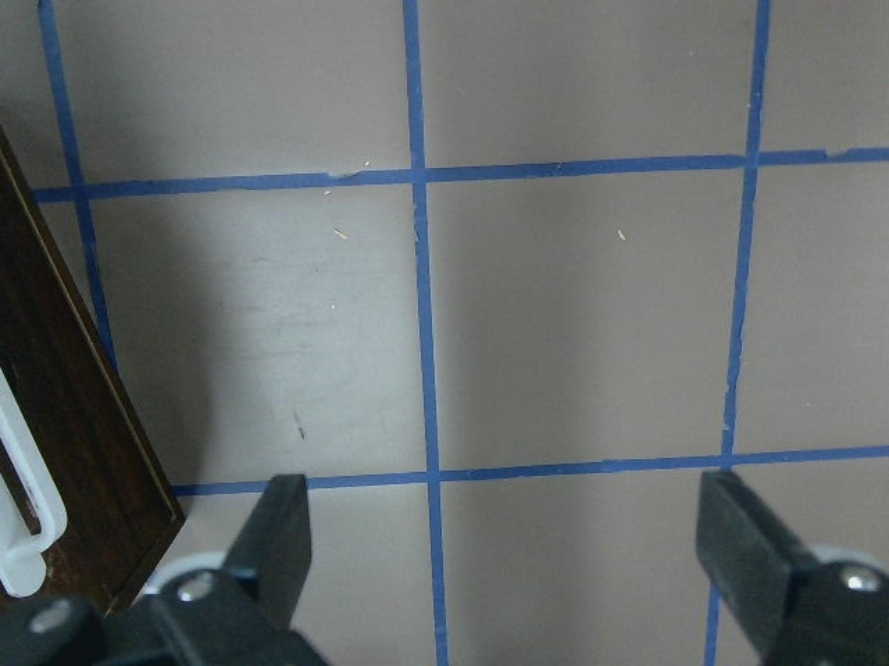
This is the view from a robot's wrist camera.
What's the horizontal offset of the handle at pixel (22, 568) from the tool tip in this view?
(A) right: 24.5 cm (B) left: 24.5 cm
(B)
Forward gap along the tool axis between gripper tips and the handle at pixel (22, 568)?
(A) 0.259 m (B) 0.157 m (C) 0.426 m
(B)
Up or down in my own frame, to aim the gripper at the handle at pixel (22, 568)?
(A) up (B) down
(B)
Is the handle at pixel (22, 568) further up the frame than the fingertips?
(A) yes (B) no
(B)
